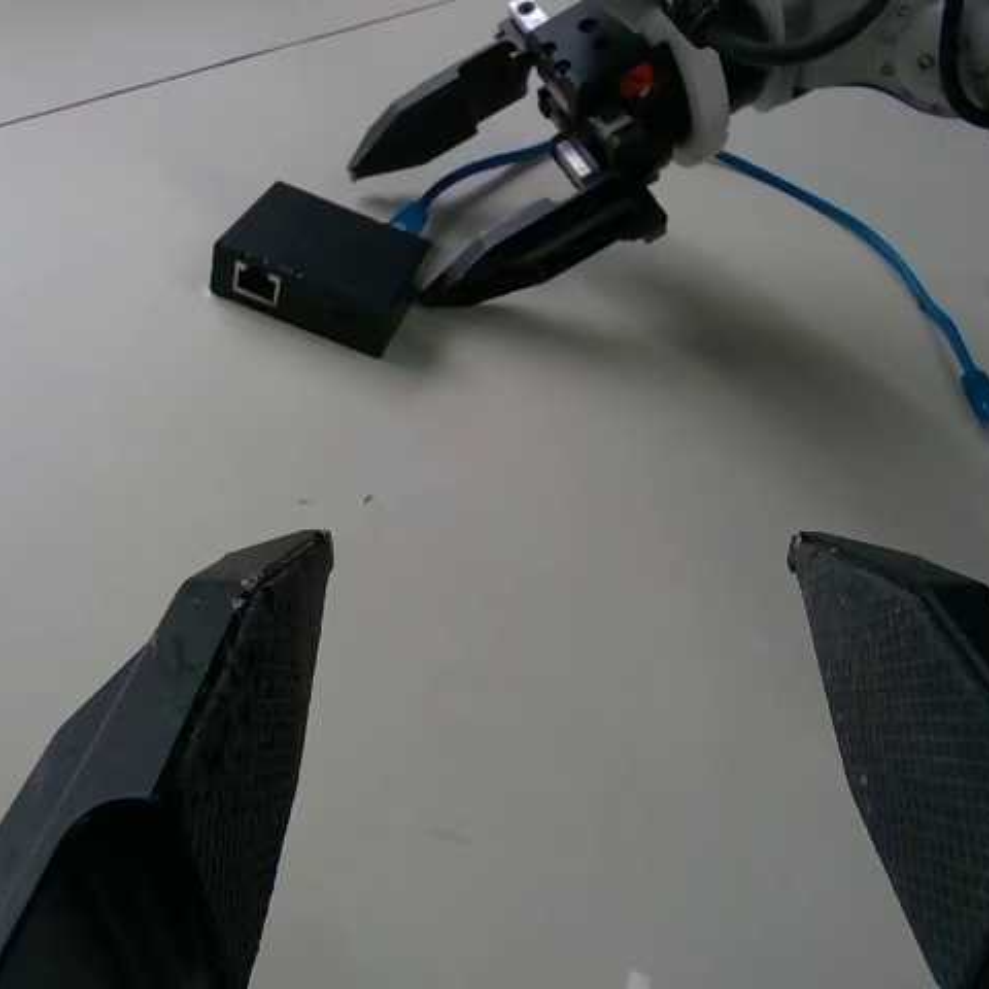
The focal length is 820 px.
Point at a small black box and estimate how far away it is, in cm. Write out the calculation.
Pixel: (326, 268)
Endpoints: (230, 231), (410, 302)
Size in the image = sqrt((410 - 230)**2 + (302 - 231)**2) = 193 px
Real size ~ 5.7 cm
Distance from the camera = focal length * real size / size in the image = 820 * 5.7 / 193 = 24.2 cm
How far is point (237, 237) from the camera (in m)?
0.239
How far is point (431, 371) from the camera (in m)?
0.246
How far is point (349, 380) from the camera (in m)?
0.235
